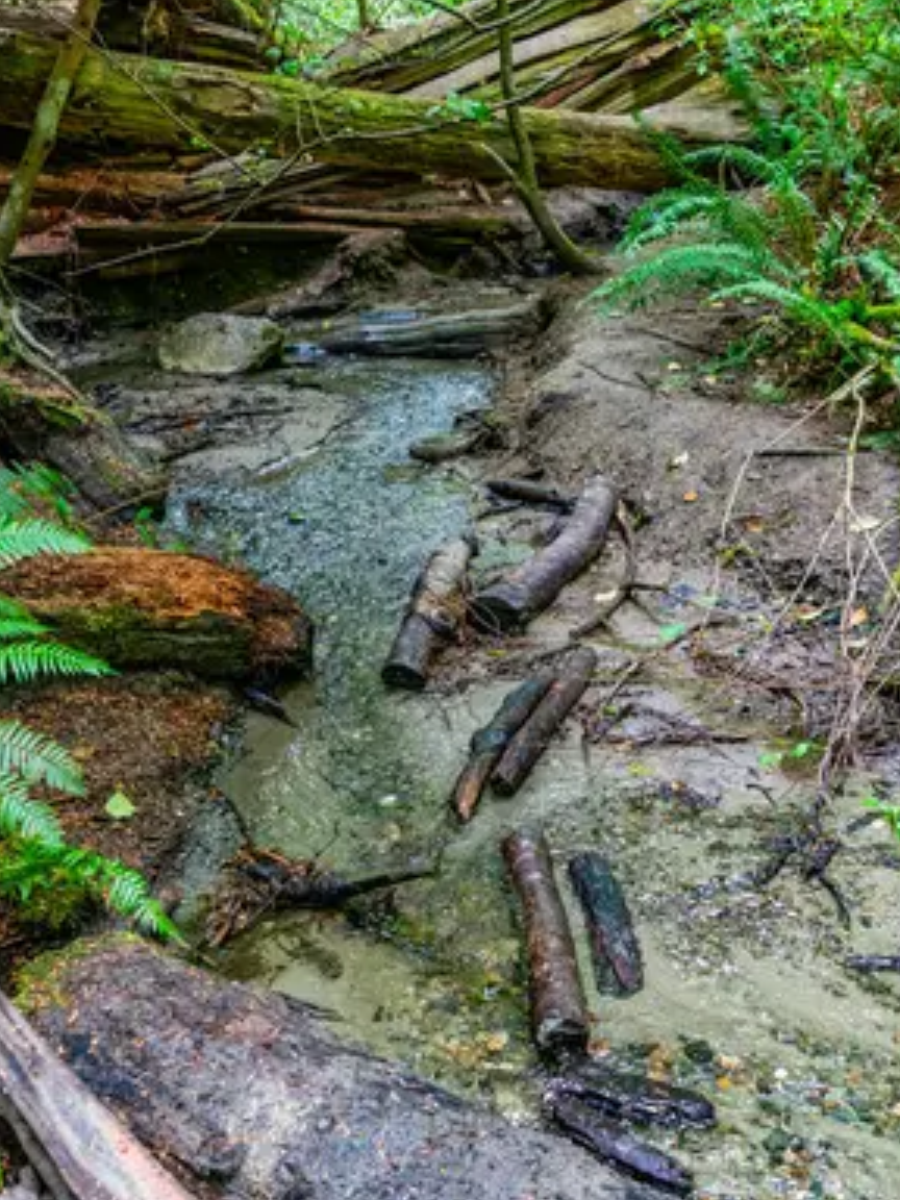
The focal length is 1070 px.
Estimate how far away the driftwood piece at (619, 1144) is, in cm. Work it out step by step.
Edge pixels: (544, 1102), (693, 1189)
True size ≈ 41.6 cm
Size in the image = √((693 − 544)² + (1189 − 1102)²) = 173 px
Distance from the camera = focal length × true size ÷ size in the image = 1070 × 41.6 ÷ 173 = 257.3 cm
